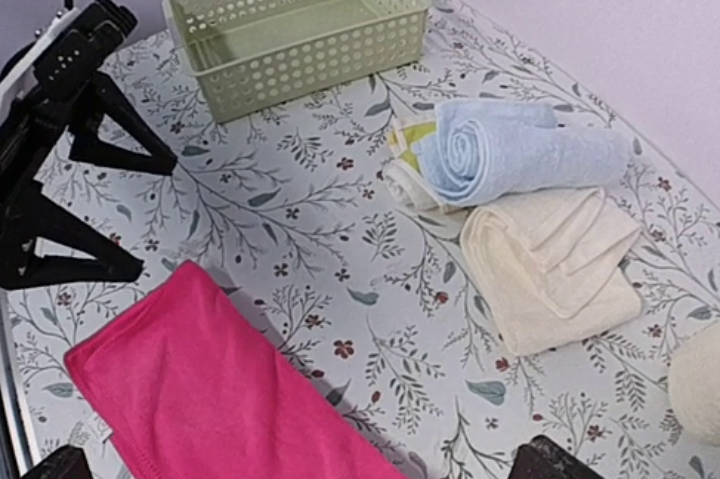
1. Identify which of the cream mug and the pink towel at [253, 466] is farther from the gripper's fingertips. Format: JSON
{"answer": "cream mug"}
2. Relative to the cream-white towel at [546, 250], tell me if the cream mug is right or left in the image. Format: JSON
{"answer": "right"}
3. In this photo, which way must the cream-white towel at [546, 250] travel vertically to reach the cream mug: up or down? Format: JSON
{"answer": "down"}
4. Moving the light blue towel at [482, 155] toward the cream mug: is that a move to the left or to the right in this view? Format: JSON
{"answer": "right"}
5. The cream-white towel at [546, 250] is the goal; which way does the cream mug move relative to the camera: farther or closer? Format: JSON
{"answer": "farther"}
